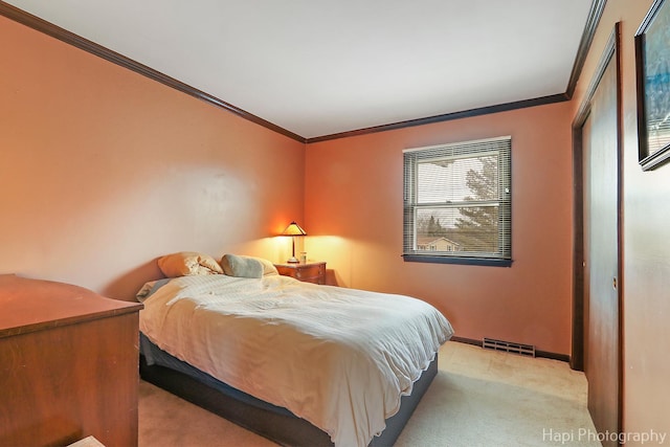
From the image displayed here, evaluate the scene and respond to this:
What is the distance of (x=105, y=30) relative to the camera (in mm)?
2188

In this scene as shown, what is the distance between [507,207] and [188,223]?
127 inches

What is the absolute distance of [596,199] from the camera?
1.96 m

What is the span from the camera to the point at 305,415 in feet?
4.89

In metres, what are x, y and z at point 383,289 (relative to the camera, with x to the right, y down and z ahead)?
(0.61, 0.82, 3.91)

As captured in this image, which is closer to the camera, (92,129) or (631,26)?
(631,26)

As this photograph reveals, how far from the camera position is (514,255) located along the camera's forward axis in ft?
10.5

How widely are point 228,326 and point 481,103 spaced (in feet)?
10.4

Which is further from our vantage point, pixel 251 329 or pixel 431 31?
pixel 431 31

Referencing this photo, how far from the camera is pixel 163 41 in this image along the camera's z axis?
229cm

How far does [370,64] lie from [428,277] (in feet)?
7.70

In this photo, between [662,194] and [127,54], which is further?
[127,54]

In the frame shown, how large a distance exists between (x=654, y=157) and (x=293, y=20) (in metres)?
1.99

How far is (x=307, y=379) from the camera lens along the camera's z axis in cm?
152

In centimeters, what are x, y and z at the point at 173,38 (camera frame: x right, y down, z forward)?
(-116, -133, 225)

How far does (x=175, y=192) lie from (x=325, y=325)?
80.1 inches

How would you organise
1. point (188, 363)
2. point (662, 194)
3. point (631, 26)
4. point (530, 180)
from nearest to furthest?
point (662, 194) → point (631, 26) → point (188, 363) → point (530, 180)

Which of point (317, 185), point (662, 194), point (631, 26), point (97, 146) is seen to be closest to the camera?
point (662, 194)

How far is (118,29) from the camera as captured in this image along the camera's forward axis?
7.12ft

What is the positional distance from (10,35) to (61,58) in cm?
26

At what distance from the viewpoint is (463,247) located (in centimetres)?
350

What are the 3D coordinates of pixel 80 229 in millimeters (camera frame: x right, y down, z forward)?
(-1869, 46, 2305)

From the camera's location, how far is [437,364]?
264 cm
